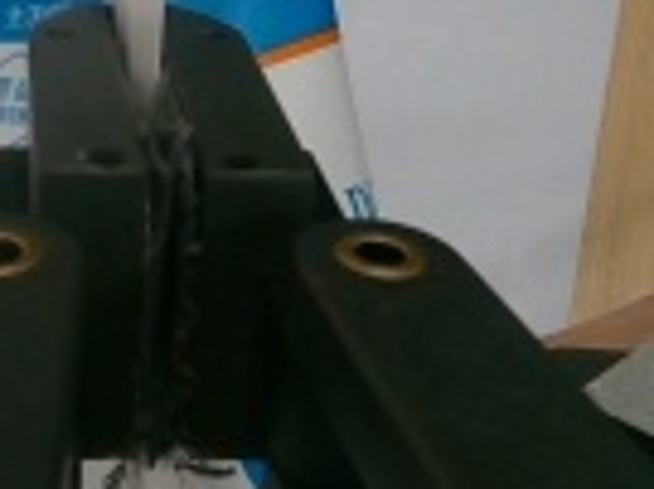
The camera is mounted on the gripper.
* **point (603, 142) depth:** 39.5 centimetres
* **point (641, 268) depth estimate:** 37.7 centimetres
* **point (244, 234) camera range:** 8.8 centimetres
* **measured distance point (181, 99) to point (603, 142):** 31.7 centimetres
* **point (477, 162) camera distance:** 36.5 centimetres
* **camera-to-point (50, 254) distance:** 7.6 centimetres
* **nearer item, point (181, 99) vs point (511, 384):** Point (511, 384)
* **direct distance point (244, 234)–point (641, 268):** 30.7 centimetres
